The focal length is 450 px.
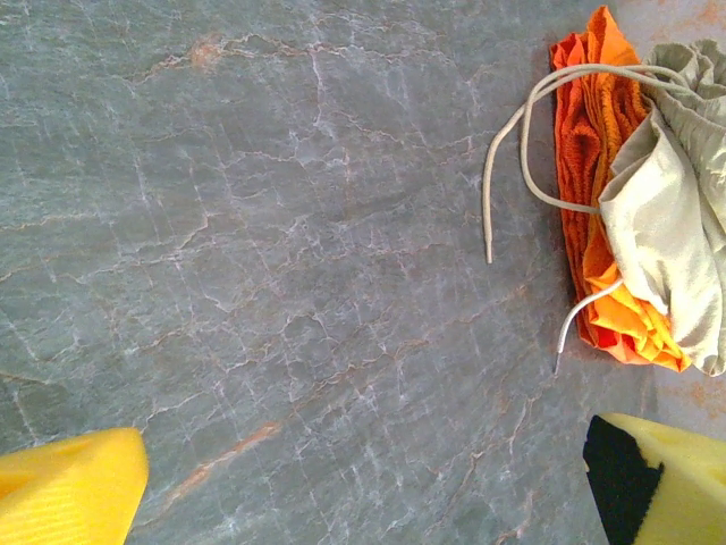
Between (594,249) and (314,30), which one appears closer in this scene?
(314,30)

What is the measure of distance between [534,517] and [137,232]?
1.107 ft

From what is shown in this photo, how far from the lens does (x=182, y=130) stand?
18.5 cm

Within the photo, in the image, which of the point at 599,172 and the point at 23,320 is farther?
the point at 599,172

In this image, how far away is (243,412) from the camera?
19.1cm

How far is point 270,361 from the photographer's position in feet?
0.661

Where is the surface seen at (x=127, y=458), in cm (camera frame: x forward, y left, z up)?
(8.8, 4.6, -3.7)

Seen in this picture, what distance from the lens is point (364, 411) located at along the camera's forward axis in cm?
23.5

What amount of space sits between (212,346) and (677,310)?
36.9cm

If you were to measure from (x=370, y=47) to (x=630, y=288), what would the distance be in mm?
269

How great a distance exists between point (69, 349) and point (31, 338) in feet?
0.038

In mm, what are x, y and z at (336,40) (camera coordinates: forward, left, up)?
(246, 12, 129)

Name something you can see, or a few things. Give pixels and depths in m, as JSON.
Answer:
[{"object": "cream-beige shorts", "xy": [669, 240], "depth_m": 0.335}]

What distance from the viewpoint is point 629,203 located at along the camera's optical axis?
0.312m

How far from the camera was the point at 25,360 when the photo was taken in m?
0.143

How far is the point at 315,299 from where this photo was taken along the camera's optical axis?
0.725 feet

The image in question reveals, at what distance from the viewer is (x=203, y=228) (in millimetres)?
187
